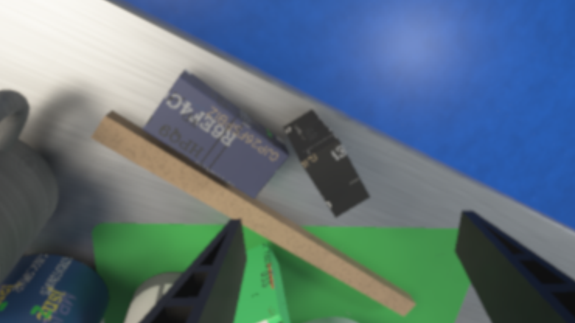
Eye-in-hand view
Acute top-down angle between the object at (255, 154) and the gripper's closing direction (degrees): 43
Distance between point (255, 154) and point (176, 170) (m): 0.048
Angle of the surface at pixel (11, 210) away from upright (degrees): 2
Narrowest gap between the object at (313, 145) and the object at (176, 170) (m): 0.036
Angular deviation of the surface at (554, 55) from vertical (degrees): 90
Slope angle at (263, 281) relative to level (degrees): 90
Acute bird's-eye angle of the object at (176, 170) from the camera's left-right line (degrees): 39
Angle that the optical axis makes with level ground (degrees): 68
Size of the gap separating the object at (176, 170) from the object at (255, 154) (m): 0.009
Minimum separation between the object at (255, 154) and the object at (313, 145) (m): 0.004
